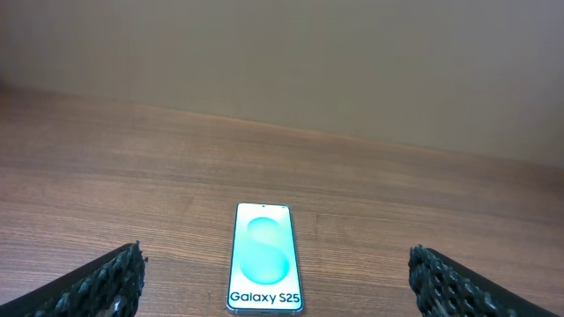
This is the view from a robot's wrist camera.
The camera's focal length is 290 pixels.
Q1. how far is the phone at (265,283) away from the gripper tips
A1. 20.0 centimeters

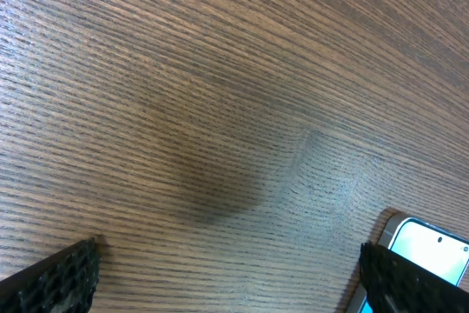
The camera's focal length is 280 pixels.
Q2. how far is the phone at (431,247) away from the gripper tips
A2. 12.8 centimeters

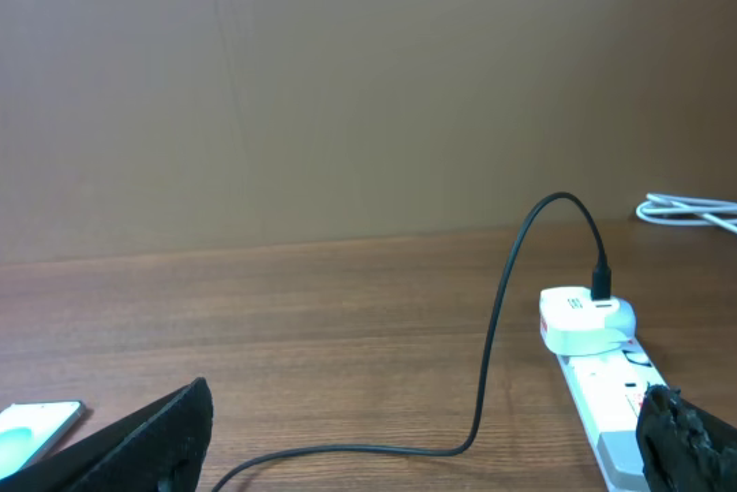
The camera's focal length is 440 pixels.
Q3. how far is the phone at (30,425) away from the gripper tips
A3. 40.4 centimeters

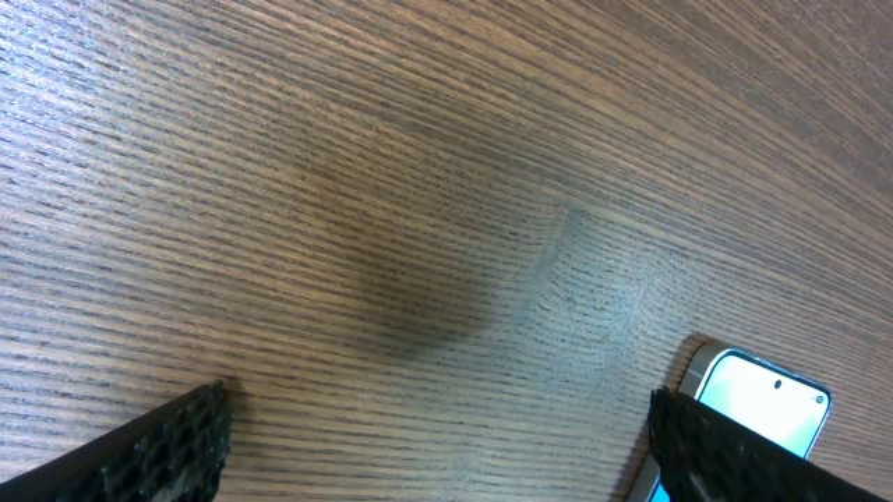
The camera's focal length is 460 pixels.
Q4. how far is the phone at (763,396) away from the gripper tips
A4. 12.8 centimeters

